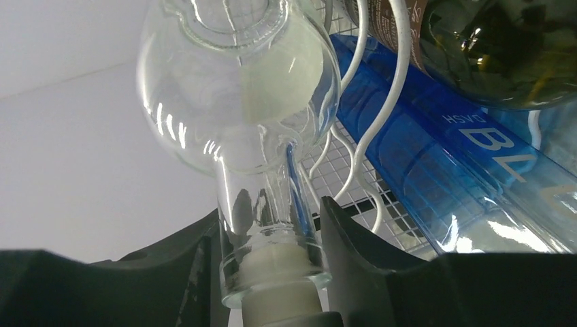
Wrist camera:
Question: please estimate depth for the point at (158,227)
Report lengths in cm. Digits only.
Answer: 48.8

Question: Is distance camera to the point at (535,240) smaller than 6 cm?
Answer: No.

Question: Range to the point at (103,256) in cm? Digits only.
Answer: 47.4

